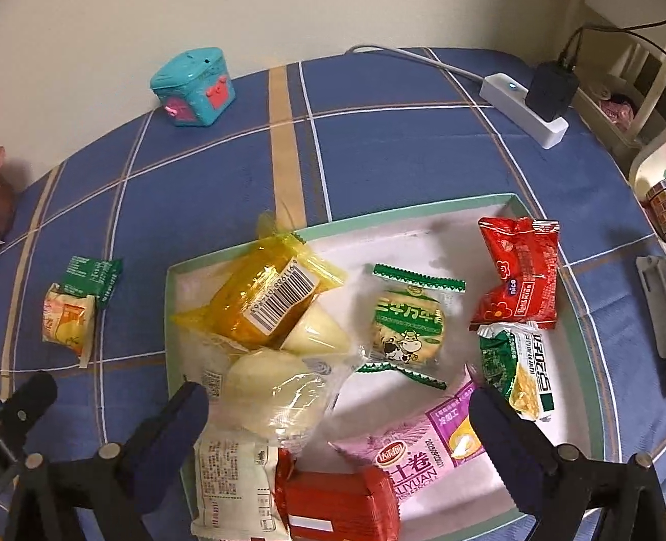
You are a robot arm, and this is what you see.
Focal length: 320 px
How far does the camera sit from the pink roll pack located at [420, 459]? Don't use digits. six inches
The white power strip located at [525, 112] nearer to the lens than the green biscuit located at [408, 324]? no
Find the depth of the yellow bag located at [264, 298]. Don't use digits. seven inches
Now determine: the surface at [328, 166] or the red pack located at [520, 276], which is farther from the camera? the surface at [328, 166]
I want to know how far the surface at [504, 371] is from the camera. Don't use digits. six inches
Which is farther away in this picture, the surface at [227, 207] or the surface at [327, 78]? the surface at [327, 78]
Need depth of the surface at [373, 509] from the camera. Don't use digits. five inches
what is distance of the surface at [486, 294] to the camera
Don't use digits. eight inches
